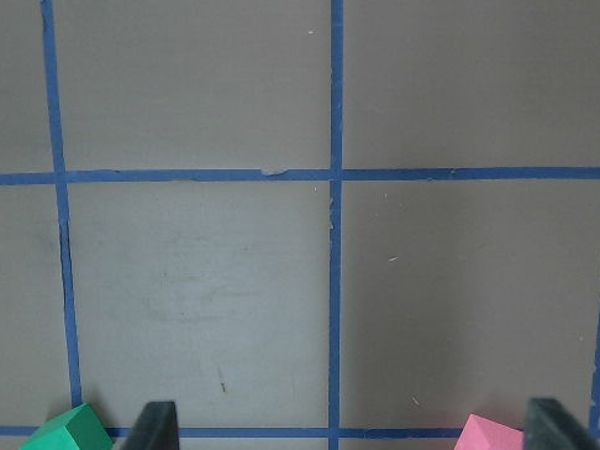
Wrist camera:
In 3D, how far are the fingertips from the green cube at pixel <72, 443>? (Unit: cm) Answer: 39.9 cm
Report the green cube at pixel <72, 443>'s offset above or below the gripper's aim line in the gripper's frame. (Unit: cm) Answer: 16.9 cm down
